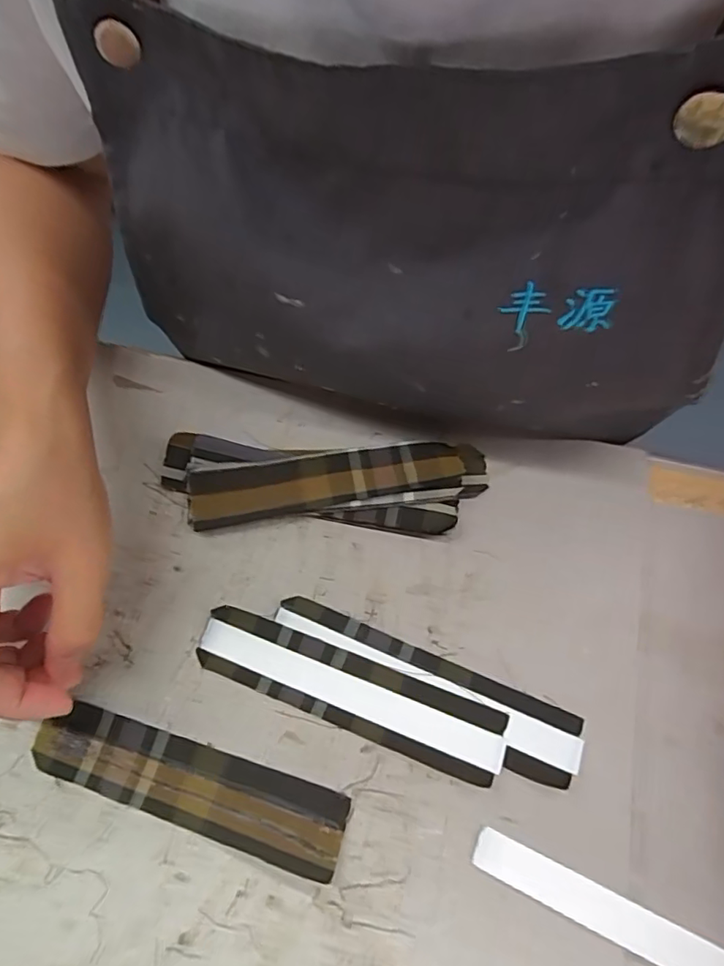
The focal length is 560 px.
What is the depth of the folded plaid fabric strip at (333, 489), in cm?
29.6
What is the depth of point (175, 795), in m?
0.236
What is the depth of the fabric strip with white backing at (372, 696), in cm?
25.3
